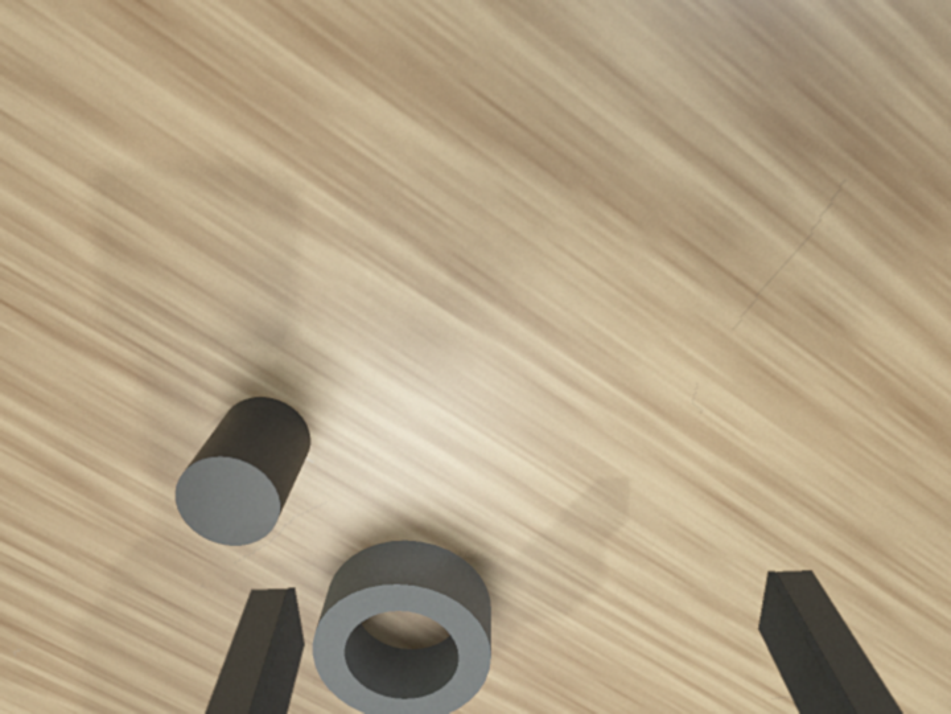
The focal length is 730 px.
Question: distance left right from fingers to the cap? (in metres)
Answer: 0.063 m to the left

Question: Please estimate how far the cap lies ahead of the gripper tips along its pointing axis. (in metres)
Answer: Approximately 0.035 m

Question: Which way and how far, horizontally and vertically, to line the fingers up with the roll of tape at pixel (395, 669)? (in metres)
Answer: 0.034 m to the left and 0.075 m down

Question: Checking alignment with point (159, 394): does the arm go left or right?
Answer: Left

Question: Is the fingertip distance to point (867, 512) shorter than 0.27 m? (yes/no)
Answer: Yes

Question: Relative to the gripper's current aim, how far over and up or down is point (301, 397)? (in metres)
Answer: 0.056 m to the left and 0.010 m up

